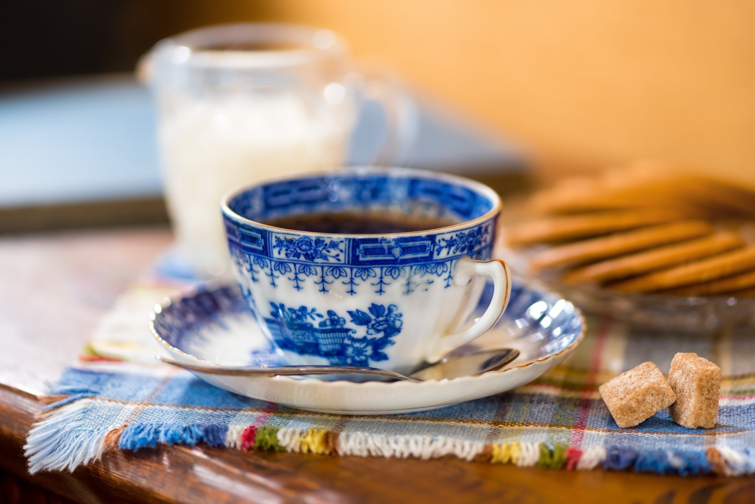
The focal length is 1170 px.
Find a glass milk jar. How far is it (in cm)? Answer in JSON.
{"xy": [249, 119], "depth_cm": 51.7}
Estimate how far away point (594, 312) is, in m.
0.47
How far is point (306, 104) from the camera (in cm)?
52.6
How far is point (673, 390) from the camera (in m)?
0.37
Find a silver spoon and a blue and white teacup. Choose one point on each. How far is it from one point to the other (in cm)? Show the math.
Silver spoon: pixel (420, 375), depth ≈ 39.3 cm
Blue and white teacup: pixel (367, 269), depth ≈ 36.9 cm
Offset across the image ≈ 4.0 cm
Depth offset = 39.3 - 36.9 = 2.4 cm
Straight-line distance = √(offset across the image² + depth offset²) = √(4.0² + 2.4²) = 4.7 cm
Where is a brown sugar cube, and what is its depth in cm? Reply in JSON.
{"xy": [636, 394], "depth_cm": 36.7}
